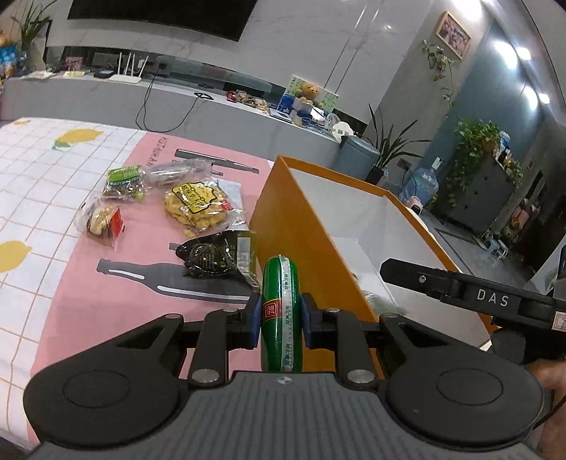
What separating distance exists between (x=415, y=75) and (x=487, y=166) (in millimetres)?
1275

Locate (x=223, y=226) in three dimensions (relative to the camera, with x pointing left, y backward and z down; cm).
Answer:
(8.0, -33.8, -1.2)

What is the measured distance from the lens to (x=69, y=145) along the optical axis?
34.1cm

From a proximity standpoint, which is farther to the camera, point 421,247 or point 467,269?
point 467,269

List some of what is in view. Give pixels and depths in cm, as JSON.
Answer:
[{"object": "yellow bag", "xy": [198, 205], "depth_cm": 31.7}, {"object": "green sausage stick", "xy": [282, 311], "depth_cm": 12.2}, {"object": "desk", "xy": [88, 283], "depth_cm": 20.3}, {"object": "orange box", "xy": [283, 226], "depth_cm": 28.8}]

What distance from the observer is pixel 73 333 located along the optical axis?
16.0 cm

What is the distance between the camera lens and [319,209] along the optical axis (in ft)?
1.31

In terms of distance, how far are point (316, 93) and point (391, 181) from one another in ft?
3.85

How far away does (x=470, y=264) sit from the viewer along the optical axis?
197.2cm

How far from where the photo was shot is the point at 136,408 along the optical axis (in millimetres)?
44

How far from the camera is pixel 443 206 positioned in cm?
245.6

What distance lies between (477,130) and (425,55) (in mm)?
979

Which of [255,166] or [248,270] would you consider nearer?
[248,270]

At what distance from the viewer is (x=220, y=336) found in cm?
8.0

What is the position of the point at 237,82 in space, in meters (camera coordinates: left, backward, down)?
(0.307, -1.510, -1.002)

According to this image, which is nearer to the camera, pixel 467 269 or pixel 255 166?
pixel 255 166

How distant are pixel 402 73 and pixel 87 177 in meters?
2.16

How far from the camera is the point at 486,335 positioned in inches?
8.83
